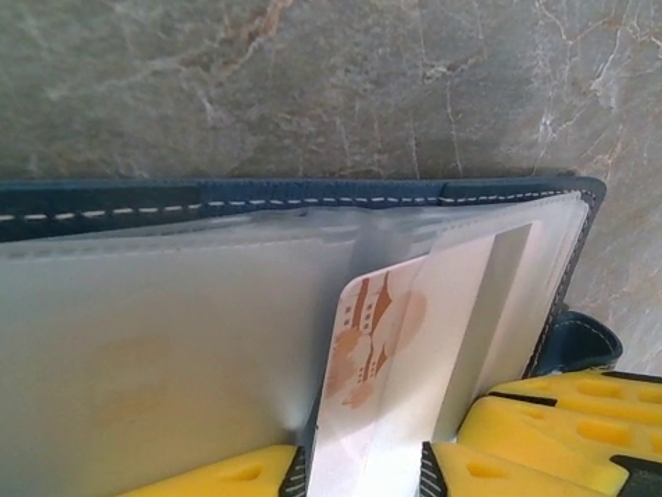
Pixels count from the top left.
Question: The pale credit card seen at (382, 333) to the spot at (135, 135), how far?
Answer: approx. 5.4 centimetres

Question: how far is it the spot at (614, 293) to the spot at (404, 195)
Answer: approx. 11.6 centimetres

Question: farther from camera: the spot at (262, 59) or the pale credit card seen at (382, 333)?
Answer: the pale credit card seen at (382, 333)

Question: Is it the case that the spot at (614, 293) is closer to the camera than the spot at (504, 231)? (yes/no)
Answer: no

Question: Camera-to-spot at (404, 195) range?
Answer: approx. 9.3 centimetres

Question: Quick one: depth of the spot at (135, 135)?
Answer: approx. 6.5 centimetres

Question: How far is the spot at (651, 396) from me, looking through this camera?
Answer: approx. 12.6 centimetres

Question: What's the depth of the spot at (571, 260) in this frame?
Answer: approx. 14.1 centimetres

